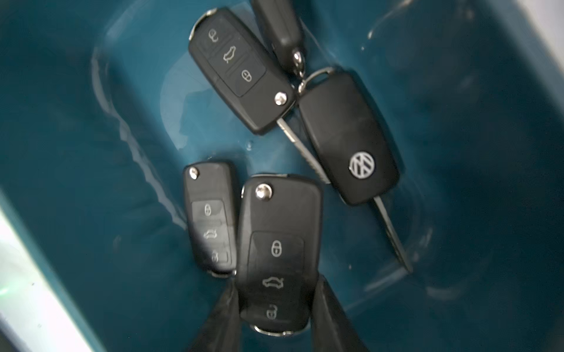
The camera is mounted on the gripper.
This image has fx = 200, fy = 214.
Q: If you scanned the image starting at its left edge, which would you reach last, the black three-button flip-key fob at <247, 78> or the black VW car key at <345, 133>?
[1] the black VW car key
[2] the black three-button flip-key fob
A: 1
Q: Imagine showing someone this image flipped left-to-right; which object would they see farther left, the black three-button flip-key fob or the black VW car key at <345, 133>?
[1] the black VW car key
[2] the black three-button flip-key fob
A: 1
